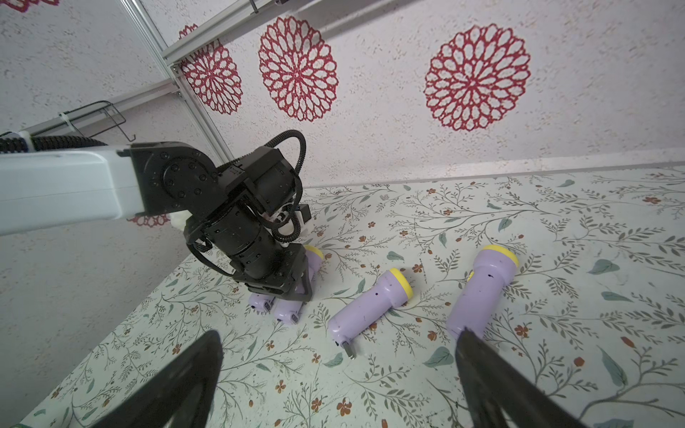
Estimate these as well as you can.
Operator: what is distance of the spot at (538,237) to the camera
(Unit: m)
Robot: approx. 0.35 meters
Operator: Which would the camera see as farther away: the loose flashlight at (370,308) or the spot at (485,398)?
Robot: the loose flashlight at (370,308)
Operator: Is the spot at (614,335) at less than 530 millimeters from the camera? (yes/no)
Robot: yes
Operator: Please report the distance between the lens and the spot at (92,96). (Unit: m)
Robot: approx. 0.55 meters
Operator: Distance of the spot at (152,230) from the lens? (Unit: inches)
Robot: approx. 26 inches
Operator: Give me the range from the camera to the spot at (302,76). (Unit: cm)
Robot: approx. 56 centimeters
